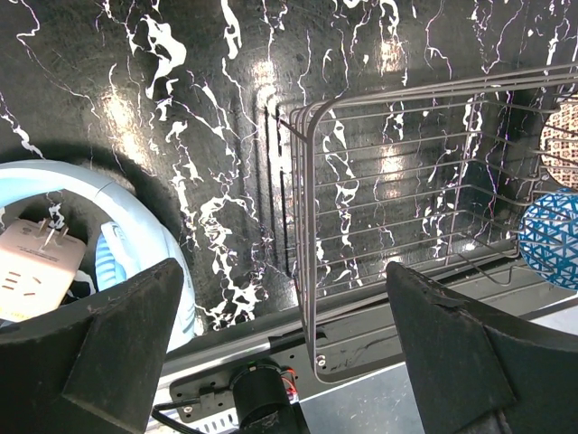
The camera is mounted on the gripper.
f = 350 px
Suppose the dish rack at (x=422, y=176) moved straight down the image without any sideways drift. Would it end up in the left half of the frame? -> no
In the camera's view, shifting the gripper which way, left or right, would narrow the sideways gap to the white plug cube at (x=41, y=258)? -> left
